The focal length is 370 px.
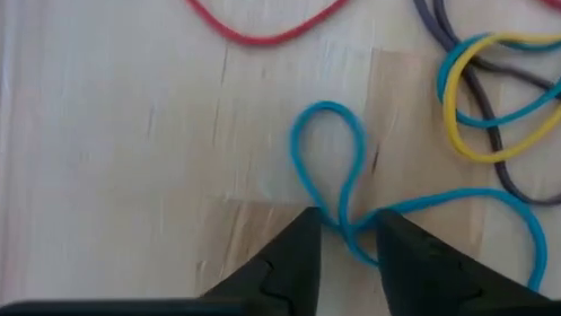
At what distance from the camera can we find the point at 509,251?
4.27 inches

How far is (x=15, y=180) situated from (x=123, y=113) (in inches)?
1.23

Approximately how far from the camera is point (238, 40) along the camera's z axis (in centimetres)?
9.9

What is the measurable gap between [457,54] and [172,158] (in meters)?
0.09

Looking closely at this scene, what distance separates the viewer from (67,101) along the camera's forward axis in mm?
98

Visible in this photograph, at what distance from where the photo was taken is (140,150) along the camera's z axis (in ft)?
0.33

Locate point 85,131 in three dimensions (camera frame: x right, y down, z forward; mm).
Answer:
(-50, -7, 98)

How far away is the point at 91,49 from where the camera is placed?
0.320 feet

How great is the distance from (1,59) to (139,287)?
0.07m

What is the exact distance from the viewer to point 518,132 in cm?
10.6

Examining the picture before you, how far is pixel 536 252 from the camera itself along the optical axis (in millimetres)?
109

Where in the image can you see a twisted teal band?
(330, 168)

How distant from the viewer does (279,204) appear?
103mm

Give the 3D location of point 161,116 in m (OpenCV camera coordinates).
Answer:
(-0.031, -0.011, 0.099)

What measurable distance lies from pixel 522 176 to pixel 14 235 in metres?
0.14
